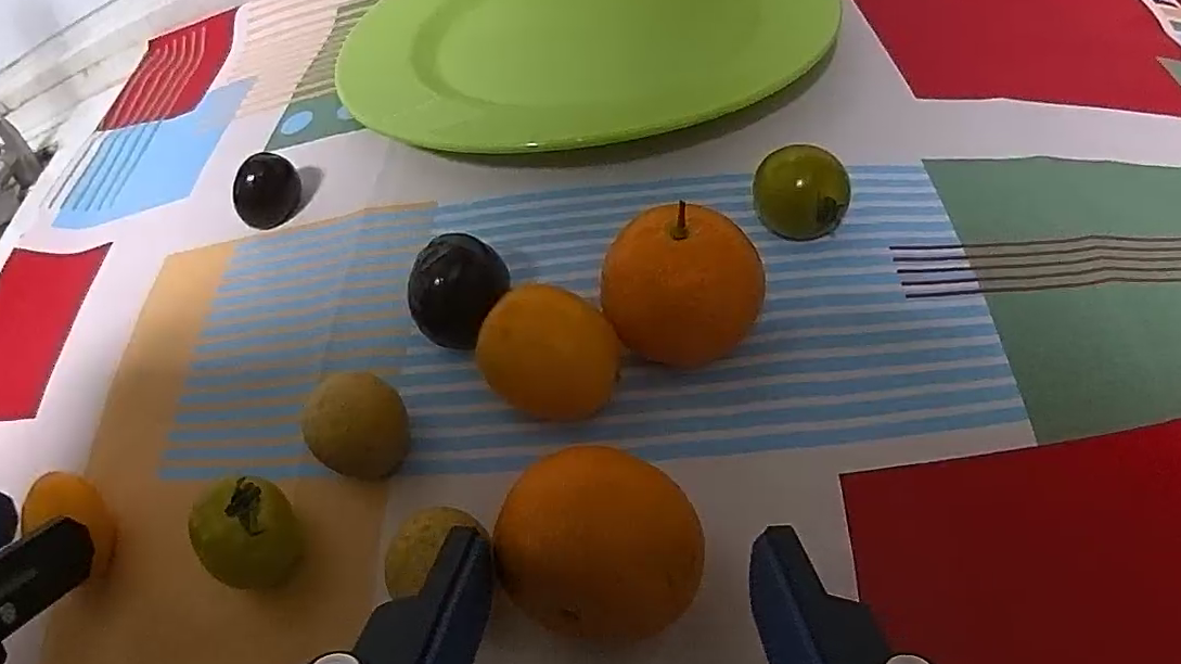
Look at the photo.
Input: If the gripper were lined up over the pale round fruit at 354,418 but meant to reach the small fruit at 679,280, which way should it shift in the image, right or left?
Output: Right
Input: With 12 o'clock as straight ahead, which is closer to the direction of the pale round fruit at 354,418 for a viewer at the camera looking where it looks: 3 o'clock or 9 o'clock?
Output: 9 o'clock
